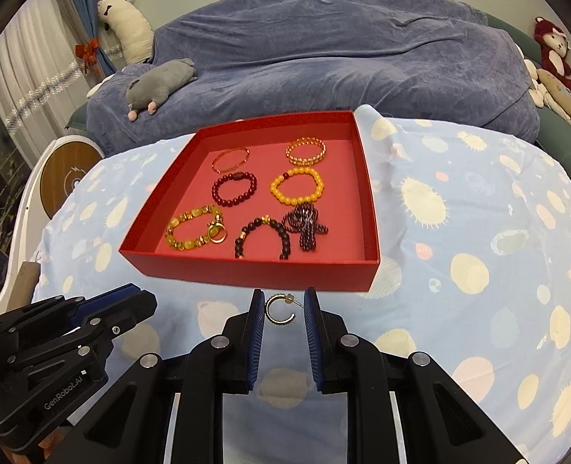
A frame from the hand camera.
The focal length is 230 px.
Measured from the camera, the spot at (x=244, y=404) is 14.4 cm away.
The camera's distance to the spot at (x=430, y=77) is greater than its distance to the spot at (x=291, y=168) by 32.8 cm.
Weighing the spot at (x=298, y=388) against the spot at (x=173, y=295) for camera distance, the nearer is the spot at (x=298, y=388).
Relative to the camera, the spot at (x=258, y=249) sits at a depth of 23.2 cm.
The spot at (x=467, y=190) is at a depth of 23.5 cm.
